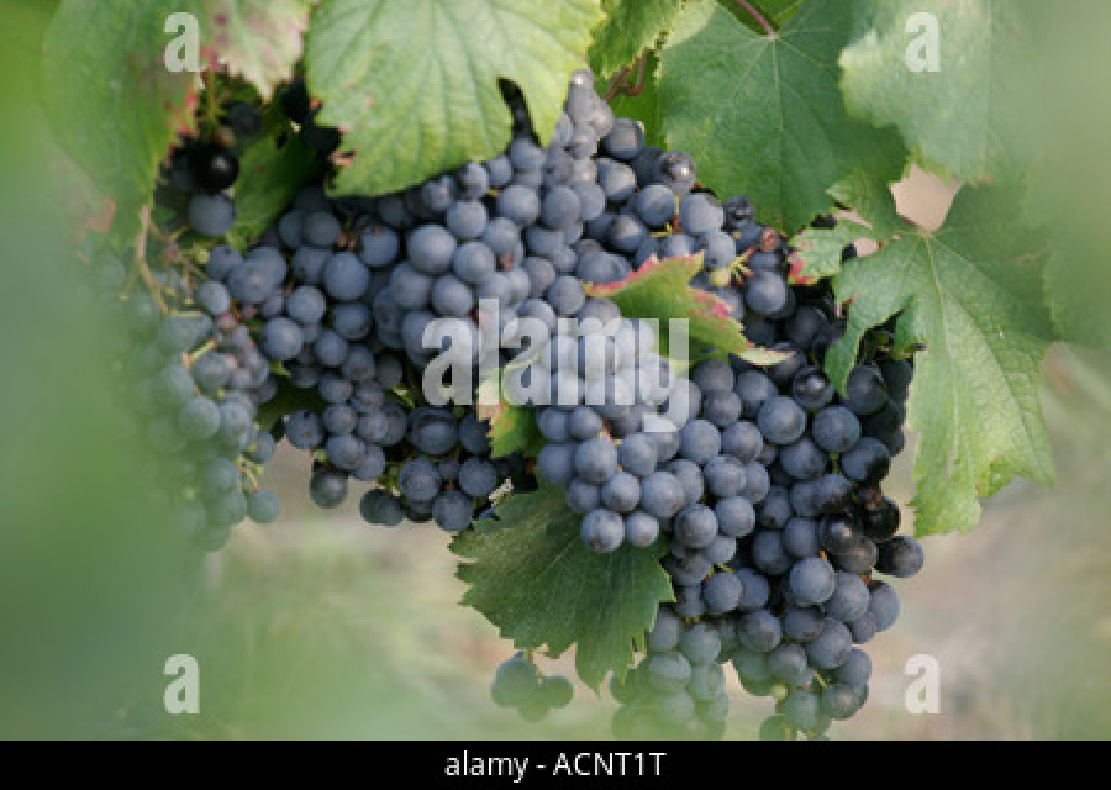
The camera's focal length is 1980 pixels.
How far from the camera would you say the grape leaf @ (961, 351) is?
22.5 inches.
